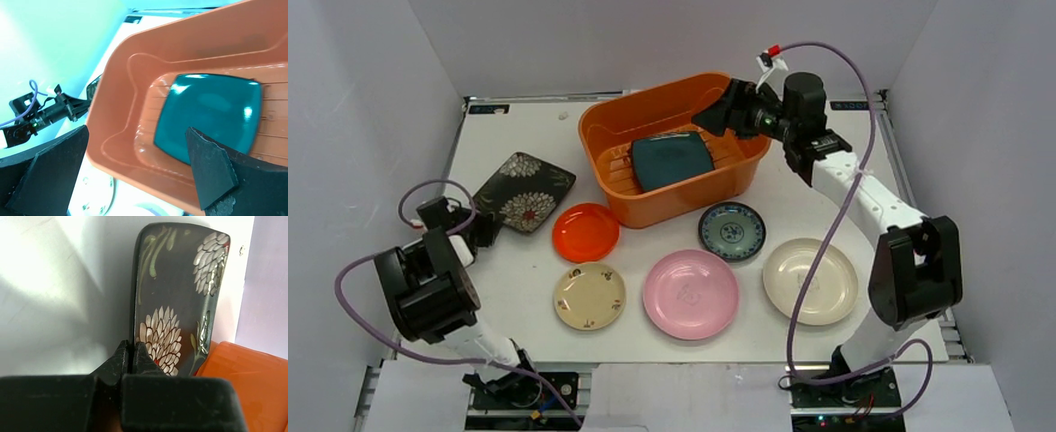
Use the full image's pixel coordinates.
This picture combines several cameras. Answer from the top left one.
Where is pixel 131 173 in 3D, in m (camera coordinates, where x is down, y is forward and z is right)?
(0.104, 0.293, -0.022)

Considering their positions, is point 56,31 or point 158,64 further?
point 56,31

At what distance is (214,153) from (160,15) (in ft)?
2.04

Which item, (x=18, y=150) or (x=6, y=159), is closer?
(x=6, y=159)

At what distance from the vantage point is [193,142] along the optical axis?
0.426ft

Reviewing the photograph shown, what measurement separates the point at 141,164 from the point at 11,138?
14.32 inches

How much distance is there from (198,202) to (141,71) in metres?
0.32

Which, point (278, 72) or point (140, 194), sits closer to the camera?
point (278, 72)

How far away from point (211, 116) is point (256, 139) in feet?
0.27

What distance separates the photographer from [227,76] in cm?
33.2

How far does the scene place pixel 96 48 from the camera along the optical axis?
76.0 centimetres

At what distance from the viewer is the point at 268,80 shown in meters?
0.31

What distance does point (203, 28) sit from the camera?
0.973 feet

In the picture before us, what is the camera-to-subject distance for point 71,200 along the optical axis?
556mm

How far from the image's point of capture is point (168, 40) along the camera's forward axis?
34.9cm

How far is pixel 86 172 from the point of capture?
552 millimetres

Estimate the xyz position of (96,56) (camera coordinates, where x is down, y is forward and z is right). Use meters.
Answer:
(-0.241, 0.774, -0.212)
